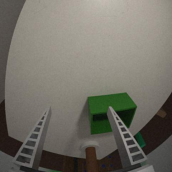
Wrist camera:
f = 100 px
From this vantage point, how far off is the bin at (102,107)?
[a] 2109 mm
[b] 218 mm
[c] 465 mm
[d] 991 mm
=> [b] 218 mm
Sighting down the gripper, is the bin at (102,107) within 50 mm of that line?
[a] Yes
[b] No
=> [b] No
